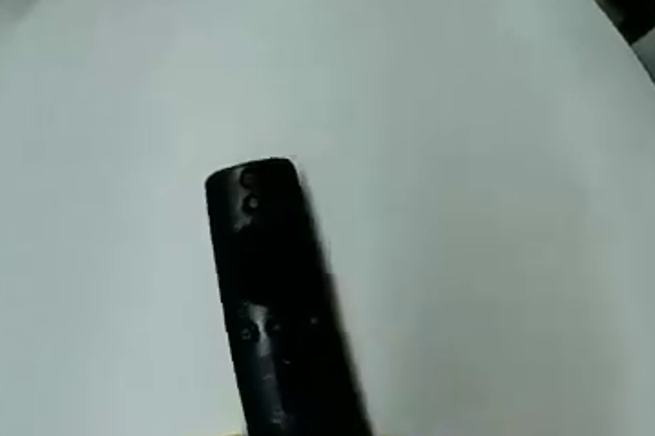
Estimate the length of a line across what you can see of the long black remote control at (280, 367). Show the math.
Actual size ≈ 3.6 cm
Edges: (238, 381), (344, 348)
Size in the image = √((344 - 238)² + (381 - 348)²) = 111 px
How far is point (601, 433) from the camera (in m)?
0.12
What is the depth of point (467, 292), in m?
0.15
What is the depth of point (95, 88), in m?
0.20
